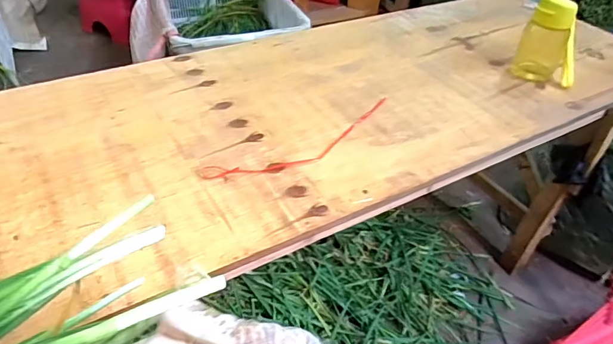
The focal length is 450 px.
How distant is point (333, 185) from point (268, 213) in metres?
0.092

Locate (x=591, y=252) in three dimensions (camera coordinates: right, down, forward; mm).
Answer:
(759, 215, 1205)

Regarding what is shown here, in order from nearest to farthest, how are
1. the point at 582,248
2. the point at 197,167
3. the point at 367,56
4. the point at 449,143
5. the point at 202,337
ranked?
the point at 202,337, the point at 197,167, the point at 449,143, the point at 367,56, the point at 582,248

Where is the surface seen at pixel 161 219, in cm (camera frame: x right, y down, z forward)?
(-16.6, 5.5, 52.1)

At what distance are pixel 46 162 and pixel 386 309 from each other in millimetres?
829

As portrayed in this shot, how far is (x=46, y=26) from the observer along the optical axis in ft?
7.948

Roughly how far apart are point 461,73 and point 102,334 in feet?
2.451

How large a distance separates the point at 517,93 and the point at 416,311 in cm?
59.2

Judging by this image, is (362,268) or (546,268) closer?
(362,268)

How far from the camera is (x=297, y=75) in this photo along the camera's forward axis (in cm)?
77.0

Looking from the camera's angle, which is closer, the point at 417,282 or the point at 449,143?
the point at 449,143

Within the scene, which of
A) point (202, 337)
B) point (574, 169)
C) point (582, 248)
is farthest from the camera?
point (582, 248)

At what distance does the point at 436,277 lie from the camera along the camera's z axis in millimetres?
1191

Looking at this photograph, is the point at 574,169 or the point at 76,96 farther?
the point at 574,169

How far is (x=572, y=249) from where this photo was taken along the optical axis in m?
1.244

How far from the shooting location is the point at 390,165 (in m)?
0.603

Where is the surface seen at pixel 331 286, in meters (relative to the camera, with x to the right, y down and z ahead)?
(0.062, 0.282, 1.114)

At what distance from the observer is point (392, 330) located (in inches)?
42.80

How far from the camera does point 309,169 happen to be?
1.917 ft

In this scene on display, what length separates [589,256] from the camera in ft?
3.992

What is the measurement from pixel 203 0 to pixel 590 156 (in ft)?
5.737

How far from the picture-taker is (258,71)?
2.536ft

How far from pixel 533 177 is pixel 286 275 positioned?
0.658 m
